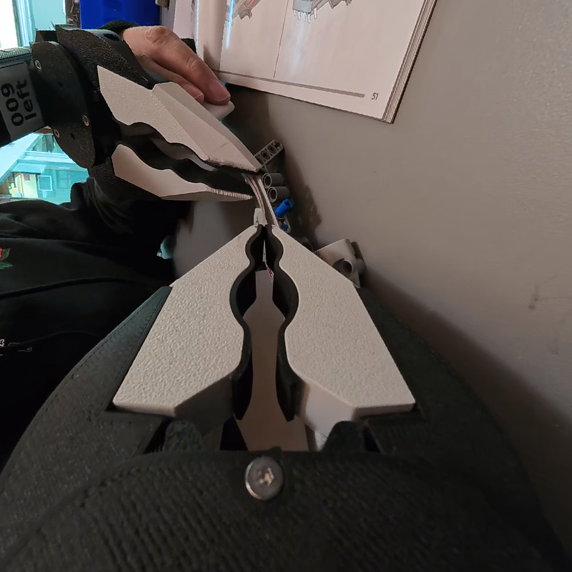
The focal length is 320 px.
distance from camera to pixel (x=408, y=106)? 11.0 cm
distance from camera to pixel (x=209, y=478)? 5.2 cm
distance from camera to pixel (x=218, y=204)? 27.8 cm
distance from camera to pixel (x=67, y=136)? 19.3 cm
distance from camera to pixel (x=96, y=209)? 38.1 cm
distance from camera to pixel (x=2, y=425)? 23.7 cm
